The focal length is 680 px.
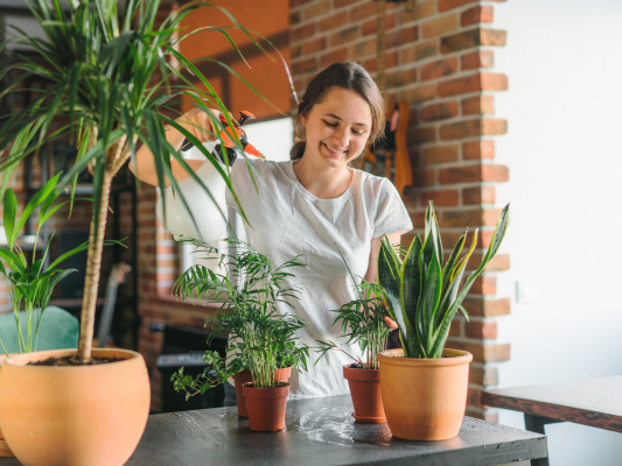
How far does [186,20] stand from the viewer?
177 inches

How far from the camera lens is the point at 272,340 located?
3.72ft

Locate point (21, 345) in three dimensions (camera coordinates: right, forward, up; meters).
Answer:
(-0.46, 1.09, -0.18)

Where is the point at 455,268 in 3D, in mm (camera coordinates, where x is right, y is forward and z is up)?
(244, 1141, -60)

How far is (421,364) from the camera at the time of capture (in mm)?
1068

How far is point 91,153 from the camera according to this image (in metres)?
0.76

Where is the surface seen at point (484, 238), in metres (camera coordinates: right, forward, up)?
(0.58, 2.24, -0.02)

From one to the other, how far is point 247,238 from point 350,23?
159 cm

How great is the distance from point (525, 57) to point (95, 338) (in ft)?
12.6

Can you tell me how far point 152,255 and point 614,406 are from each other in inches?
136

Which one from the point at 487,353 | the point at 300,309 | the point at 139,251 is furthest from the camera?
the point at 139,251

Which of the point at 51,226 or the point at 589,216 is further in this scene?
the point at 51,226

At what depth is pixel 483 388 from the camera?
2.26 meters

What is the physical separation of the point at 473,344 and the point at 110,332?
10.8 ft

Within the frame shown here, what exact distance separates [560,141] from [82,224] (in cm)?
407

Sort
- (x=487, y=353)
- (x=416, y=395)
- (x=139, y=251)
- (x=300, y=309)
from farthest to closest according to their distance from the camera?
1. (x=139, y=251)
2. (x=487, y=353)
3. (x=300, y=309)
4. (x=416, y=395)

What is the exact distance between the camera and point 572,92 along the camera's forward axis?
244cm

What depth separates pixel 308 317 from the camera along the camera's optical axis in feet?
5.03

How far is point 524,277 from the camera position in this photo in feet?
7.69

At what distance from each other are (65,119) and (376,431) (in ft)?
15.9

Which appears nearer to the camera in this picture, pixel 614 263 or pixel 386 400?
pixel 386 400

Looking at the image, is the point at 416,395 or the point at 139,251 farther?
the point at 139,251

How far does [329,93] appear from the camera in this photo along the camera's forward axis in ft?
5.21
